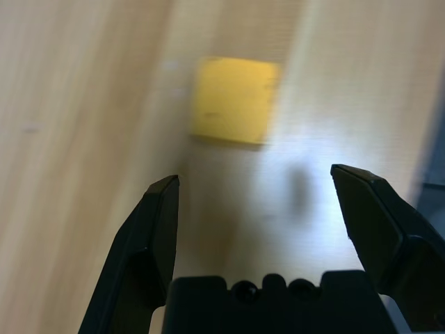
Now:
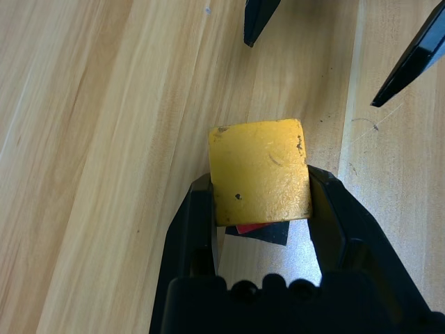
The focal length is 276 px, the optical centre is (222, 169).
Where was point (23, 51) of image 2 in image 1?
out of view
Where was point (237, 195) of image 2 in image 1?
moved
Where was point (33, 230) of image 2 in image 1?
out of view
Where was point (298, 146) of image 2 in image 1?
moved
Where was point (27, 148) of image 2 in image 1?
out of view
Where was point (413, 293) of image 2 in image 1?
on the gripper
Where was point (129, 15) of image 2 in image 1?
out of view
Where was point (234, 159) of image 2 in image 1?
moved
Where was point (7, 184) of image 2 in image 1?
out of view
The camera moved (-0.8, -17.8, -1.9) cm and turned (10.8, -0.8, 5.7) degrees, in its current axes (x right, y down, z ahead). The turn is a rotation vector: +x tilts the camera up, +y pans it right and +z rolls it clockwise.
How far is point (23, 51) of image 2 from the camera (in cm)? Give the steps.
Same point in image 1: out of view, so can't triangulate
Estimated depth ≈ 26.8 cm
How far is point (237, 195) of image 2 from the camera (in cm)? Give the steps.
Same point in image 1: it moved, so can't triangulate
Estimated depth ≈ 11.1 cm
